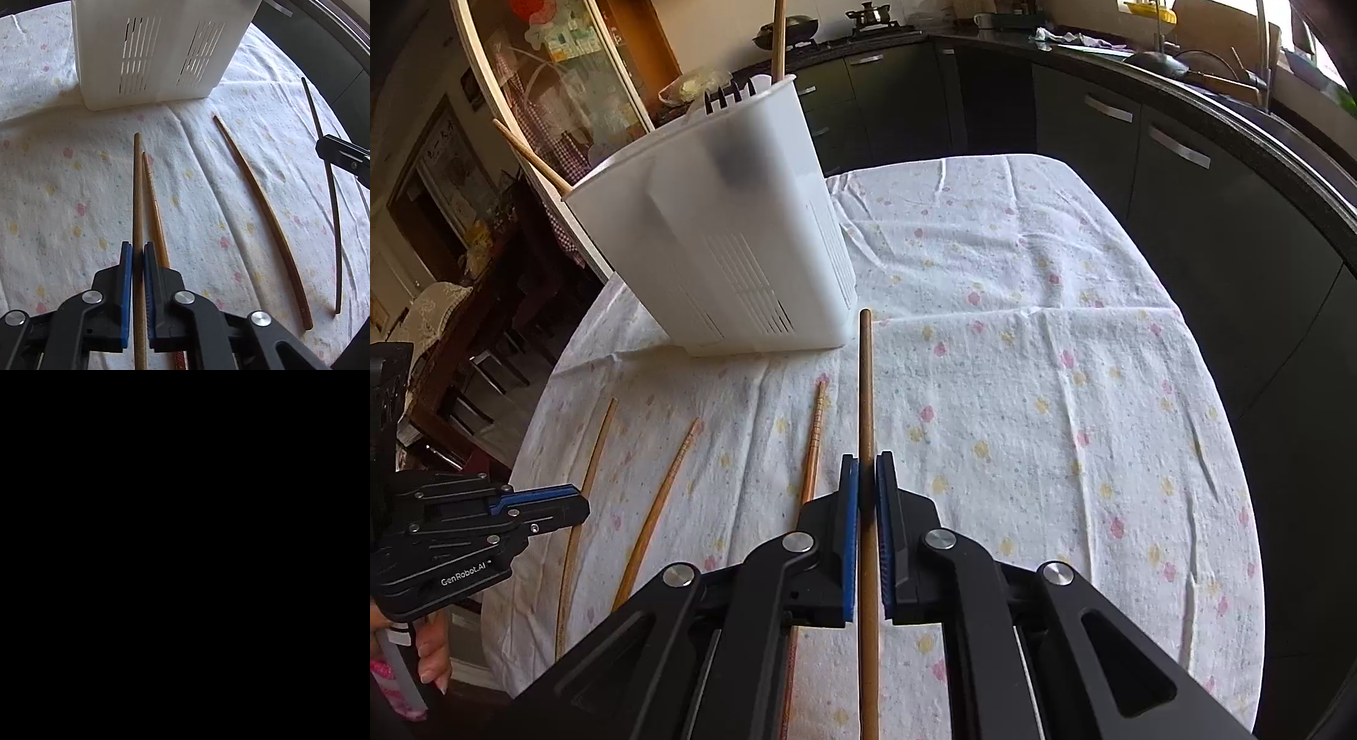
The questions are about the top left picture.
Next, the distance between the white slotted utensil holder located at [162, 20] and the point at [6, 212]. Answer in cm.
17.9
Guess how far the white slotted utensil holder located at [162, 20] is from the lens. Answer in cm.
14.1
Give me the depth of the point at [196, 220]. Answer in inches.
7.5
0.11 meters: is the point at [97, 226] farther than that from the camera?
Yes.
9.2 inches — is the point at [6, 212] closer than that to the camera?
Yes.
